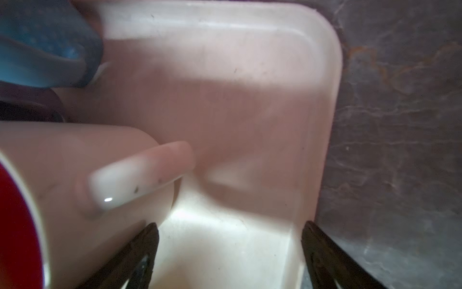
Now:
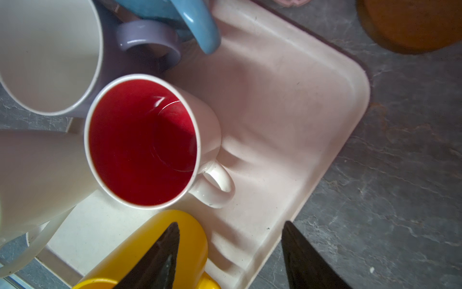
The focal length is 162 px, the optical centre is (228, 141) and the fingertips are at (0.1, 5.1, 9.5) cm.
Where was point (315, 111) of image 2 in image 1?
[272, 97]
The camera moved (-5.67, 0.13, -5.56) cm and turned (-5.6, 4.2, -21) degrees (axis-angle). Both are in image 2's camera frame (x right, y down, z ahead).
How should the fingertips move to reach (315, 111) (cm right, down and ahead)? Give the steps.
Match in image 1: (272, 97)
Lens distortion: small
Corrected for the turn = (272, 97) rotated by (5.6, -4.2, 21) degrees = (276, 98)
Shift in x = 276 - 315 = -39 px
Pixels from centre = 276 - 228 = 48 px
Depth = (focal length × move right - pixels from centre × move ahead) / shift = (162 × (-5.67) - 48 × (-5.56)) / (-39) = (-918.54 - (-266.88)) / (-39) = -651.66 / (-39) = 16.7 cm
Right of the camera ≈ 9.0 cm
Down from the camera ≈ -2.8 cm
From the fingertips = (right, down, depth) - fingertips = (9.0, -2.8, 16.7) - (0.1, 5.1, 9.5) = (8.9, -7.9, 7.2) cm
Between the fingers? no
